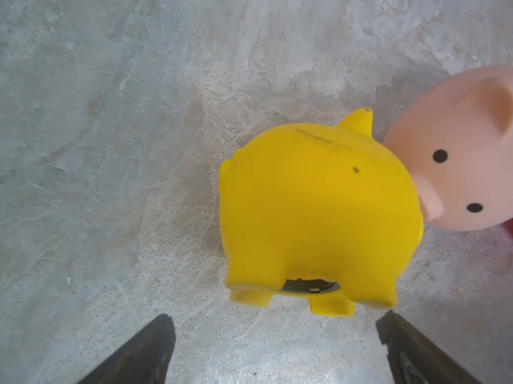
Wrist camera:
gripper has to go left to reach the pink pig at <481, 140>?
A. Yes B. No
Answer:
B.
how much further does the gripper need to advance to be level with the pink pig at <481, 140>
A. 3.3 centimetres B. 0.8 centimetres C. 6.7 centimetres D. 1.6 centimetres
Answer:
C.
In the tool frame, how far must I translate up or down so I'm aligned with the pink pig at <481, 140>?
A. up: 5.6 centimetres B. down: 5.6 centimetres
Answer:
A.
